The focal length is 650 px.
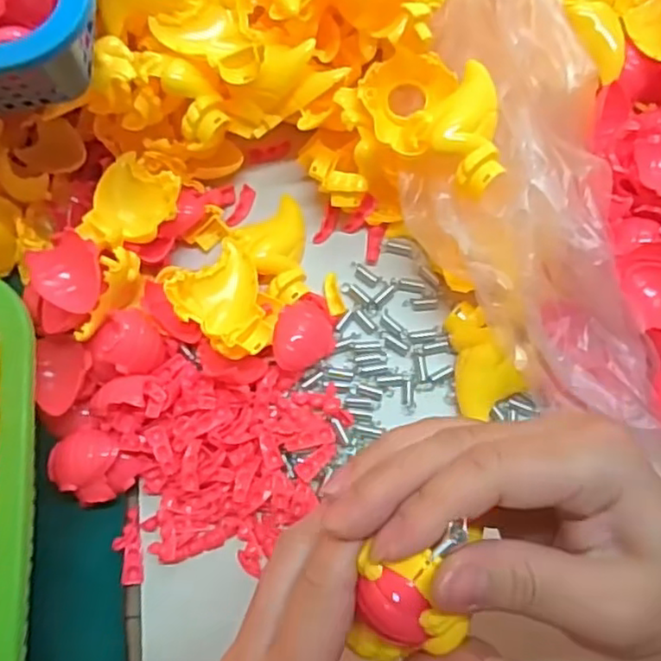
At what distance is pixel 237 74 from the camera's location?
0.372 metres

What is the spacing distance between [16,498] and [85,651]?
0.121m

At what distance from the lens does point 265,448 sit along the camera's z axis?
387 mm

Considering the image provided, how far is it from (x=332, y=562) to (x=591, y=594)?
0.077 metres

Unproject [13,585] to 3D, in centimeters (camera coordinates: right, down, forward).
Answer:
(-14.9, 12.0, 31.0)

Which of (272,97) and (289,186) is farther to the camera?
(289,186)

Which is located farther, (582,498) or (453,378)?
(453,378)

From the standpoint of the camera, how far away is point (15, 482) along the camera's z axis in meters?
0.321

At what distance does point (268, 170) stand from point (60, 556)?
0.910ft

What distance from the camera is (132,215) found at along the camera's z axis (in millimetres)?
407

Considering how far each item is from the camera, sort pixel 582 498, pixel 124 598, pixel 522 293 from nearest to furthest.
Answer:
pixel 582 498 < pixel 522 293 < pixel 124 598

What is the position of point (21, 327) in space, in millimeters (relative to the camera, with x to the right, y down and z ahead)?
(-158, -1, 343)

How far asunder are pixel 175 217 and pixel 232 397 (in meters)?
0.116

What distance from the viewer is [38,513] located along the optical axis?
0.396 metres

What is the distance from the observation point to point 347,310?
16.47 inches

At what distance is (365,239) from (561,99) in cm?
14.5

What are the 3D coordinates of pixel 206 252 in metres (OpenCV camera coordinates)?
(-0.081, -0.051, 0.439)

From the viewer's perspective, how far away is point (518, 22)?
37.2cm

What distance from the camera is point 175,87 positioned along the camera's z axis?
38.9cm

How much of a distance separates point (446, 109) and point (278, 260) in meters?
0.138

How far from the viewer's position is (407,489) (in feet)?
0.632

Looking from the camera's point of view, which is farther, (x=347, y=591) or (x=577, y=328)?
(x=577, y=328)

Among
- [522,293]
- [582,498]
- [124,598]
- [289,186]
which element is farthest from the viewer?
[289,186]
